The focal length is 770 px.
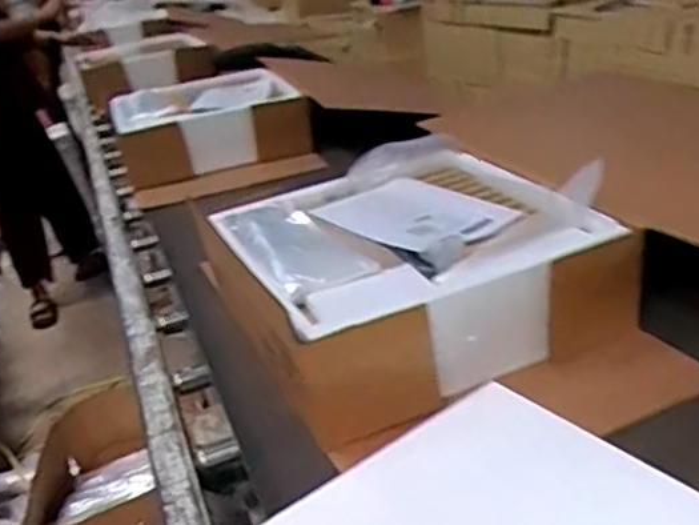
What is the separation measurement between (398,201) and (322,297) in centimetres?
28.1

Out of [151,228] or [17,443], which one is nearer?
[151,228]

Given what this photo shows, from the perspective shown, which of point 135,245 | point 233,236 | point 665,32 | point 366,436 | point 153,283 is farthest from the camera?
point 665,32

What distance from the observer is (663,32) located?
8.451 ft

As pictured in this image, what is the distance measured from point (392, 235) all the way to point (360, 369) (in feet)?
0.87

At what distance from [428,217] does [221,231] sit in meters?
0.32

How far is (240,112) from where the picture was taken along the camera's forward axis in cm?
186.3

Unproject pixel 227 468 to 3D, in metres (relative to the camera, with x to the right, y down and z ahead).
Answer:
(-0.155, 0.260, 0.974)

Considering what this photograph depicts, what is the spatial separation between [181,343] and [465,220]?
536 mm

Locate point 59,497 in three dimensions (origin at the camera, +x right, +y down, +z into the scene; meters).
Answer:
(-0.576, 0.467, 1.536)

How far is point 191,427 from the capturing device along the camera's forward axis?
1069 millimetres

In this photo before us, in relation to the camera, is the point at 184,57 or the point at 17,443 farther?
the point at 184,57

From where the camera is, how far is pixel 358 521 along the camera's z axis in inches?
32.27

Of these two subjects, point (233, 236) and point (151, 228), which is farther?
point (151, 228)

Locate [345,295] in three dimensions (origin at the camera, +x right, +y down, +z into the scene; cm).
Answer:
(-0.5, 4.2, 98.8)

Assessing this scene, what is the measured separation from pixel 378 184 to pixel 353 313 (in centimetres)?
40.2

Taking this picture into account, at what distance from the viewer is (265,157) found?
6.299 ft

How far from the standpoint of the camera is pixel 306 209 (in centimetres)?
123.1

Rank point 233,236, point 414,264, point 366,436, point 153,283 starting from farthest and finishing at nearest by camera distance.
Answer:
point 153,283
point 233,236
point 414,264
point 366,436

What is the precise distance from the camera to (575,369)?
100.5 cm

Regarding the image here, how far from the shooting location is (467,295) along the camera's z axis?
929 mm

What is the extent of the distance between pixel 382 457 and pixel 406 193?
0.52m

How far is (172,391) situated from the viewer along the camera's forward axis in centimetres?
112.6
